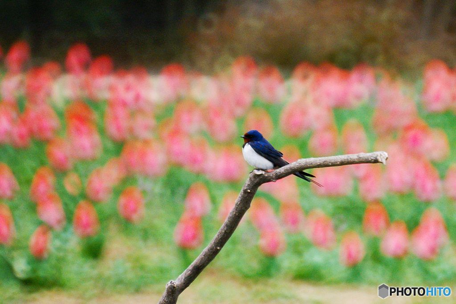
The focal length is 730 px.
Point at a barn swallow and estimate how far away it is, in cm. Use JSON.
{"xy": [266, 154], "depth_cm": 119.3}
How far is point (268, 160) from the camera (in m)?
1.190
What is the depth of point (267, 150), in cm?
119.3
